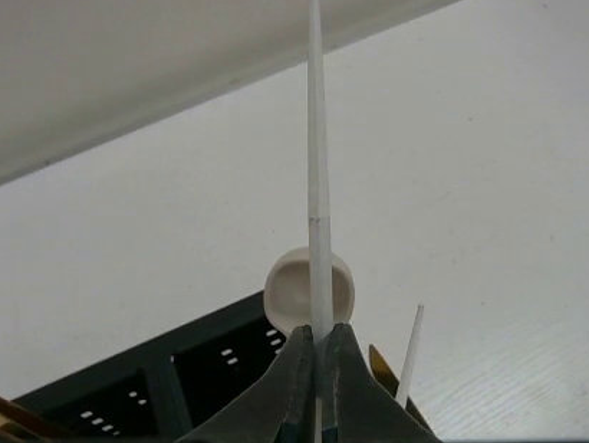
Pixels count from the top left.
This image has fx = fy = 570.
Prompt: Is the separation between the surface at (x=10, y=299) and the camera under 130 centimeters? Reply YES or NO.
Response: YES.

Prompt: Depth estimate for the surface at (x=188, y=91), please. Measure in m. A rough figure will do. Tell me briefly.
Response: The camera is separated from the surface at (x=188, y=91) by 0.65 meters.

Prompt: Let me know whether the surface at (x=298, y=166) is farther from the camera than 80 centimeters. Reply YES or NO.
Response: NO.

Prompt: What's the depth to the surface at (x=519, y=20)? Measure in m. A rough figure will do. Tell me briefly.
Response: The z-distance from the camera to the surface at (x=519, y=20) is 0.63 meters.

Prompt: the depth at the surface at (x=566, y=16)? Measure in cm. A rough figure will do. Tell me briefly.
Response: Along the camera's viewing axis, the surface at (x=566, y=16) is 62 centimeters out.

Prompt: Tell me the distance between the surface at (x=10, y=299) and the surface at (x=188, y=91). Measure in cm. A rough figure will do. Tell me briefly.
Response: The surface at (x=10, y=299) and the surface at (x=188, y=91) are 29 centimeters apart.

